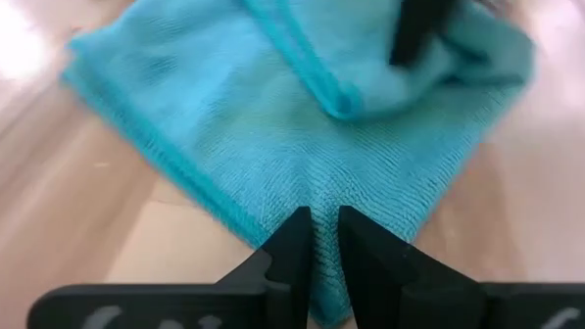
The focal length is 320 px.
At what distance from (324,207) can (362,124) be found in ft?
0.138

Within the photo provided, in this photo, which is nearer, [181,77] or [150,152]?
[150,152]

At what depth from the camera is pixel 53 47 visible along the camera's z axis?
168mm

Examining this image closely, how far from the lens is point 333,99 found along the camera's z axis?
0.451 ft

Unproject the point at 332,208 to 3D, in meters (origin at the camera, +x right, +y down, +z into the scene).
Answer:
(0.014, 0.015, 0.111)

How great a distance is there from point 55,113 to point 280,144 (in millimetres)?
101

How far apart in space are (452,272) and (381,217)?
4.7 cm

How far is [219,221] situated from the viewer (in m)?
0.110

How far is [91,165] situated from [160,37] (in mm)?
78

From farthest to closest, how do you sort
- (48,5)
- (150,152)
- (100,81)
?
(48,5)
(100,81)
(150,152)

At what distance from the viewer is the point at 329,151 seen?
12.5cm

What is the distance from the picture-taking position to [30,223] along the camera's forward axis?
10.8 cm

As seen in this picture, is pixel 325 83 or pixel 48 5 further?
pixel 48 5

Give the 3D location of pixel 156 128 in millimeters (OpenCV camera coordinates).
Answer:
(-57, -15, 133)

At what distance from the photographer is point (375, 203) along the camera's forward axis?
0.367 feet

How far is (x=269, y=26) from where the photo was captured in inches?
6.48

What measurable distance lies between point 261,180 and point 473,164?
8.4 cm

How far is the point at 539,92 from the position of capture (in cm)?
15.1

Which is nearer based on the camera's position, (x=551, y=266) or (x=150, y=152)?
(x=551, y=266)

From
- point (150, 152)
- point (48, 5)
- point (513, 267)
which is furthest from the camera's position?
point (48, 5)

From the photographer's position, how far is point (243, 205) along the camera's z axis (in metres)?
0.113

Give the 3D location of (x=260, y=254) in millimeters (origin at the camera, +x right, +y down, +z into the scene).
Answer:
(-7, 20, 71)

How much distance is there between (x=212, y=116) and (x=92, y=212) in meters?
0.058
